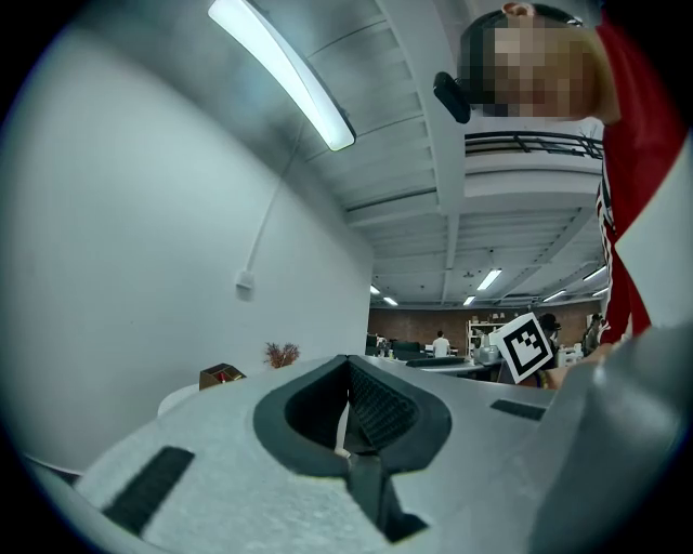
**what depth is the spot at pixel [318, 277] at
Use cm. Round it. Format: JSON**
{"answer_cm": 155}

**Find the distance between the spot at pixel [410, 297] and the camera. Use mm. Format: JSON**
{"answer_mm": 4799}

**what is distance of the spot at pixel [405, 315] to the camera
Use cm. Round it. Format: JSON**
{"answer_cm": 523}

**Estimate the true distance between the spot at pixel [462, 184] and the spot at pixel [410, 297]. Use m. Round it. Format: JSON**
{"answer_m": 4.06}

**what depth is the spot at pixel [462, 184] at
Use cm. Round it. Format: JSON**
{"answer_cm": 114}

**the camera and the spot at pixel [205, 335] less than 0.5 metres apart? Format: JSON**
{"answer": false}

